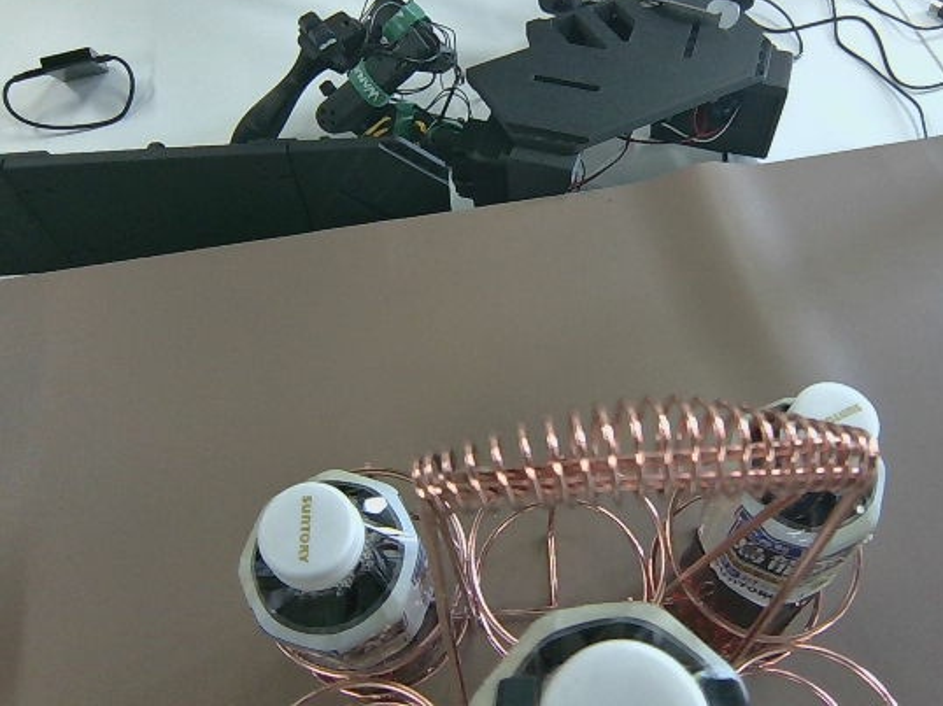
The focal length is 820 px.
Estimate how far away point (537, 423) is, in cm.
50.1
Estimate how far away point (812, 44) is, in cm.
87.3
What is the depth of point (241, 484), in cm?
46.9
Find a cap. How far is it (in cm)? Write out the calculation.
Pixel: (309, 529)
Opposite edges: (277, 494), (345, 577)
Apparent span = sqrt((345 - 277)^2 + (577 - 494)^2) = 107 px
Physical span: about 3.3 cm
Distance from the camera = focal length * physical span / apparent span = 820 * 3.3 / 107 = 25.3 cm
